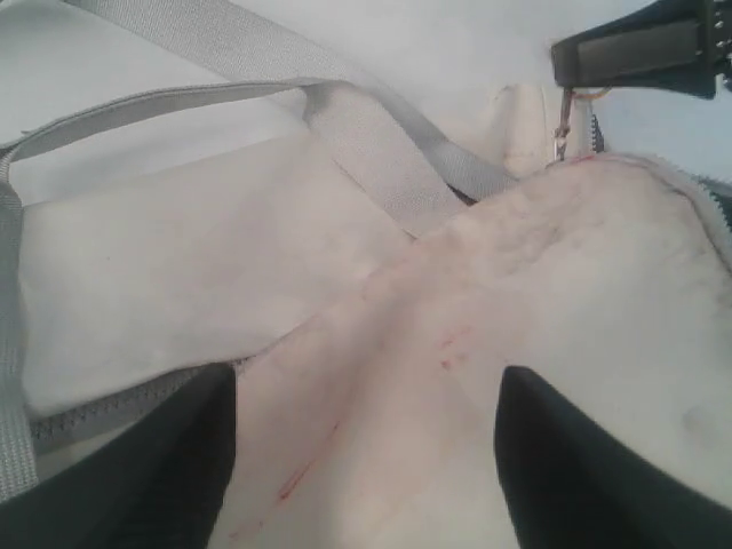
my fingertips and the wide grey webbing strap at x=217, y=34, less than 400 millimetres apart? yes
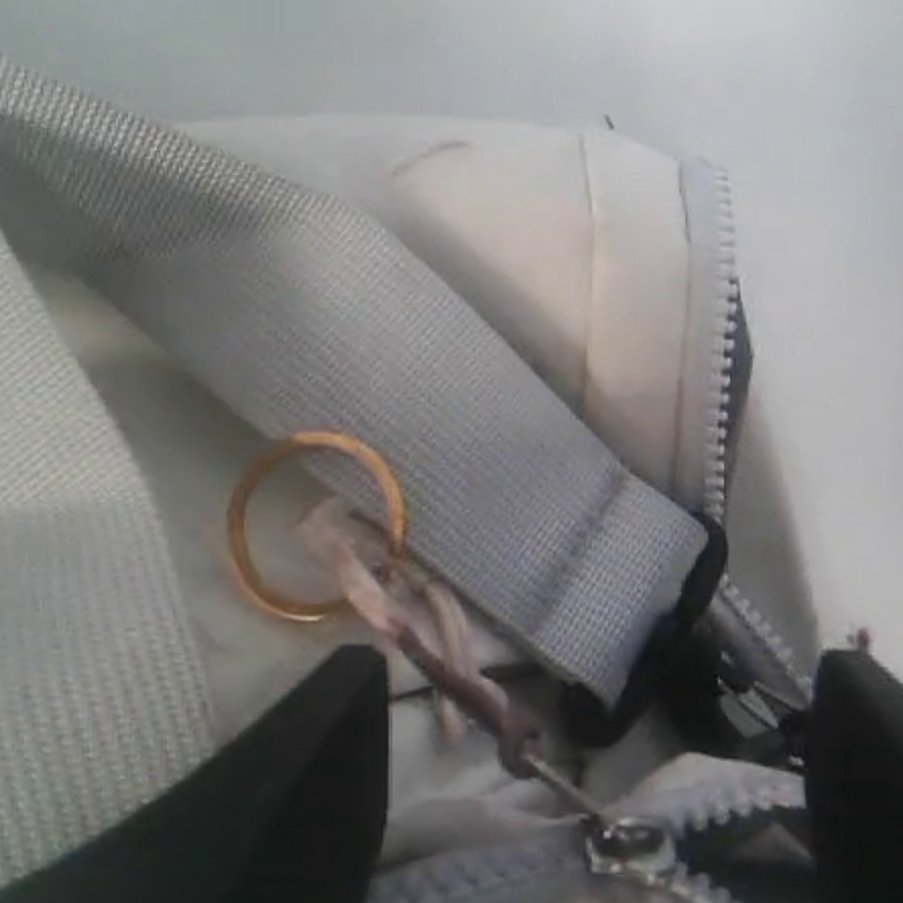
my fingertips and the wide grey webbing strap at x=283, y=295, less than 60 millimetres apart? no
